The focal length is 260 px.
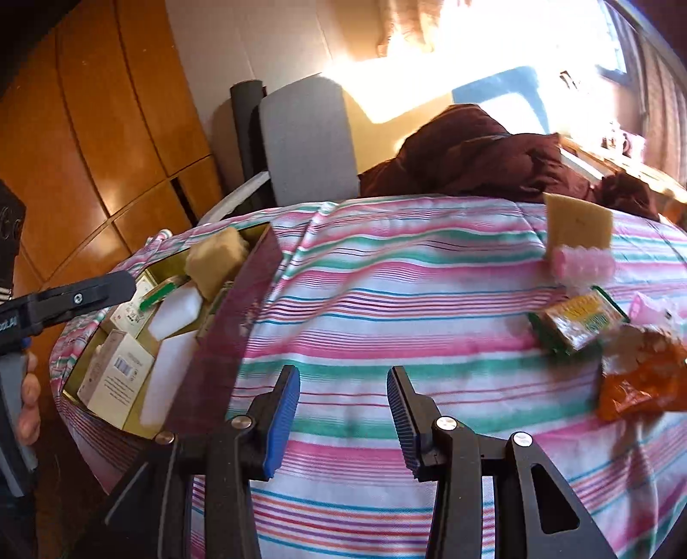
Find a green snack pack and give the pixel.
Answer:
[576,323]

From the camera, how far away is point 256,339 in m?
0.234

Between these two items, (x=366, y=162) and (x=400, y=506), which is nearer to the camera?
(x=400, y=506)

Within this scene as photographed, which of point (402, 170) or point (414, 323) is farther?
point (402, 170)

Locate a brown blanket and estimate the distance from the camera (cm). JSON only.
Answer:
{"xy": [485, 159], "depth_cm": 29.5}

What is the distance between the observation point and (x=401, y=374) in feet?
0.346

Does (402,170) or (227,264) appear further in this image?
(402,170)

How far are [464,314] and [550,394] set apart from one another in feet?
0.333

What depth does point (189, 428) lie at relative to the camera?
13.6 centimetres

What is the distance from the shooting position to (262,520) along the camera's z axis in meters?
0.115

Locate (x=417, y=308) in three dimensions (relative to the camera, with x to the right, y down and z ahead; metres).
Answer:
(0.065, 0.006, 0.224)

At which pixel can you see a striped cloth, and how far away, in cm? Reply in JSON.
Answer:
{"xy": [387, 310], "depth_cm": 22.9}

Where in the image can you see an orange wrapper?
(644, 379)

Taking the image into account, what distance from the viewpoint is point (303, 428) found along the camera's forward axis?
162mm

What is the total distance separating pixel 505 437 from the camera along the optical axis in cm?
12.6

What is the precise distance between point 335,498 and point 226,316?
155 mm

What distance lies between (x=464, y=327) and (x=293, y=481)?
6.75 inches

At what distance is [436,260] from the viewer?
266 mm

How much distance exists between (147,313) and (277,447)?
343 millimetres

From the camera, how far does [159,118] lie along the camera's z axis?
2.670 ft

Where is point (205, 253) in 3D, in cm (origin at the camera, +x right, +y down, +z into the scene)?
(-15.1, -5.3, 26.0)
